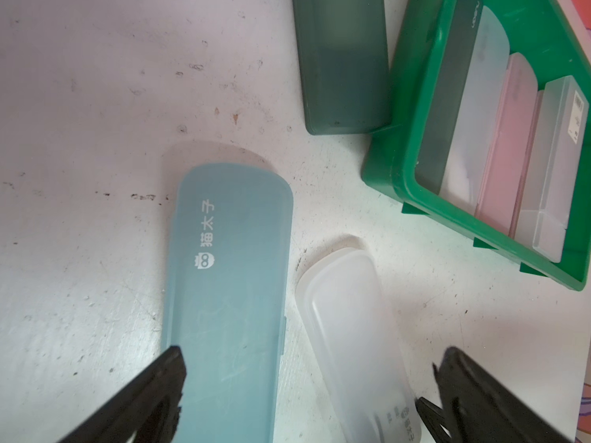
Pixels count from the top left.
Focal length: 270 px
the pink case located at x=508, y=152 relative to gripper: 9.1 inches to the right, 0.2 inches up and 9.6 inches forward
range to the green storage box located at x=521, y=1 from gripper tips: 14.6 inches
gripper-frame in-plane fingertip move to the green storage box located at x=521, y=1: 8.4 inches to the right and 5.7 inches up
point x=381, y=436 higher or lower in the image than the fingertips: lower
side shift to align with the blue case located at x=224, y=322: 2.1 inches to the left
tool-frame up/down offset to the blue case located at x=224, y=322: 1.7 inches down
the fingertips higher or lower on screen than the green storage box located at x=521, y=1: lower
